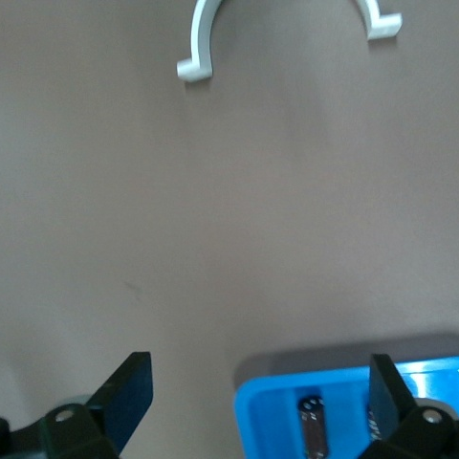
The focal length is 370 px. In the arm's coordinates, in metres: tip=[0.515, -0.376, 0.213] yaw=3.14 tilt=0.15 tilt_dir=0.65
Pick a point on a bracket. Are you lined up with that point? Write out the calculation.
Bracket: at (205, 39)
Where the gripper would land: (299, 256)
Error right in the picture ≈ -0.084 m
Error up in the picture ≈ 0.208 m
Picture right, in the arm's axes = (cos(yaw), sin(yaw)) = (cos(3.14), sin(3.14)) = (-1.000, 0.002)
Picture up, in the arm's axes = (-sin(yaw), cos(yaw)) = (-0.002, -1.000)
Move = error right × picture right + error up × picture up = -0.084 × (-1.000, 0.002) + 0.208 × (-0.002, -1.000) = (0.084, -0.208) m
Target = tip + move = (0.515, -0.376) + (0.084, -0.208) = (0.599, -0.584) m
Length of the move = √(0.084² + (-0.208)²) = 0.224 m
Lined up (within 0.02 m)? 0.224 ≥ 0.02, so no
